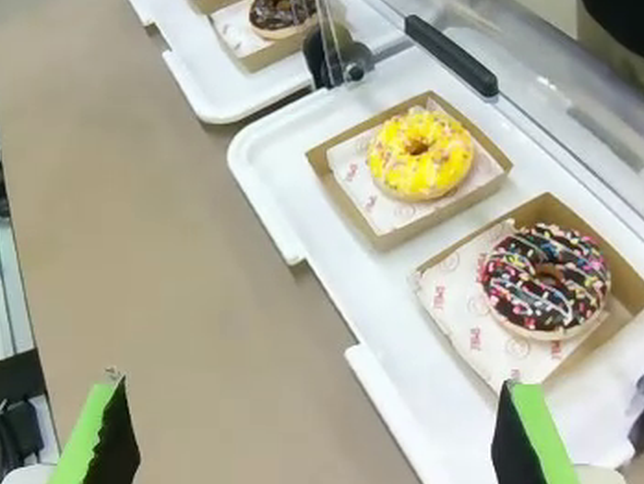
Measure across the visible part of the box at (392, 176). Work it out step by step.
Real span ~ 14.6 cm
Endpoints: (337, 207), (480, 129)
Apparent span = sqrt((480 - 337)**2 + (207 - 129)**2) = 163 px
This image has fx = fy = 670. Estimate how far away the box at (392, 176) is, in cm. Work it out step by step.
Depth = focal length * real span / apparent span = 670 * 14.6 / 163 = 60.0 cm
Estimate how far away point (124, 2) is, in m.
0.975
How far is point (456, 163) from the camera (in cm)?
55.8
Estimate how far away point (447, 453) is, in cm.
42.7
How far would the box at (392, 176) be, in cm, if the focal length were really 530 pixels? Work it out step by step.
Depth = focal length * real span / apparent span = 530 * 14.6 / 163 = 47.5 cm
